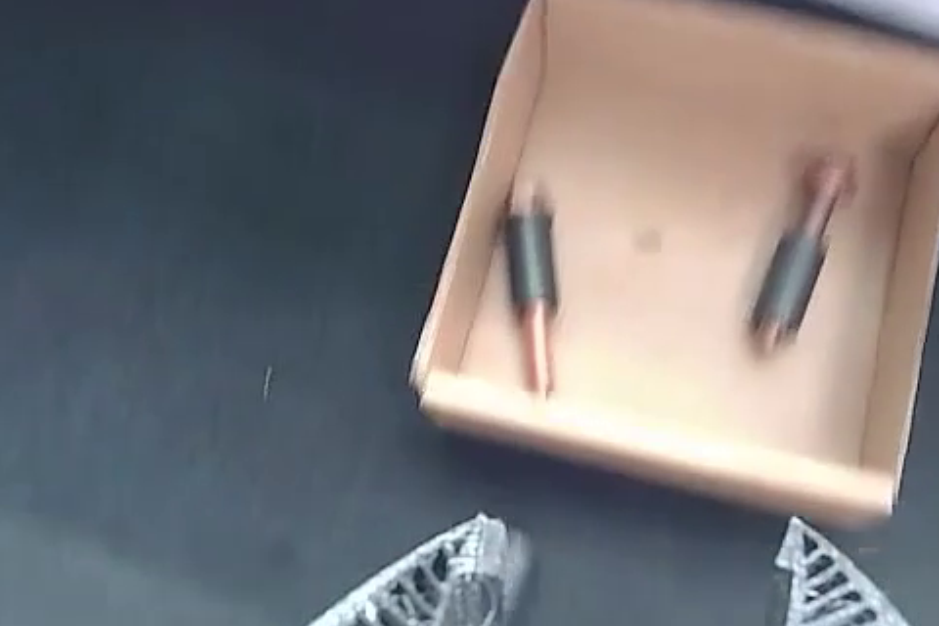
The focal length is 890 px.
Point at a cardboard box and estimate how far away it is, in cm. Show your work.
Pixel: (644, 445)
Edge pixels: (470, 183), (929, 298)
Size in pixels = sqrt((929 - 470)^2 + (298 - 183)^2) = 473 px
Physical size ≈ 16.3 cm
Depth = focal length * physical size / size in pixels = 890 * 16.3 / 473 = 30.7 cm
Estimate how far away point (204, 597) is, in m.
0.311
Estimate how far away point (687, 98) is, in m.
0.355
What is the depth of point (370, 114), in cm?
36.5
